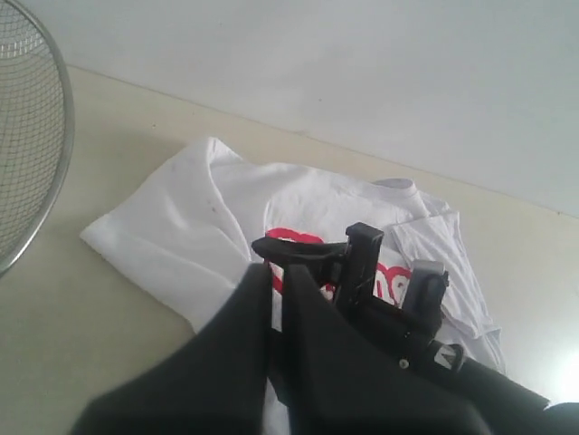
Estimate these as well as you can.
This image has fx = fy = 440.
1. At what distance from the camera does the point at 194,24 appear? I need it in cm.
approx. 44.7cm
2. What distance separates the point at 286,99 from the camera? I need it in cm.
approx. 55.5cm
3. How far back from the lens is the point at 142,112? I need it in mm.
approx. 484mm
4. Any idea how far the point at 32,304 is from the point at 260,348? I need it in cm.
approx. 32.0cm
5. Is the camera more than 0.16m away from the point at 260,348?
no
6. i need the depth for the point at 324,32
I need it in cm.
approx. 47.6cm
